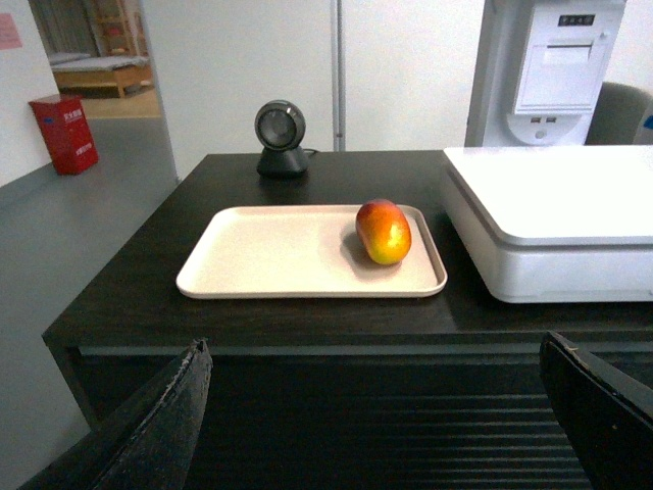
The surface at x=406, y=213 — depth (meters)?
0.608 m
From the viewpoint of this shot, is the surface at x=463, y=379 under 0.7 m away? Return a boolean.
true
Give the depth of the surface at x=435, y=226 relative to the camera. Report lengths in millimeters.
577 mm
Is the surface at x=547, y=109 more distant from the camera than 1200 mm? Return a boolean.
false
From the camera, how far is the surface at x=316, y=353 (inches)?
15.9 in
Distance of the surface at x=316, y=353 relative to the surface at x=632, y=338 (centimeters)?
29.9 cm
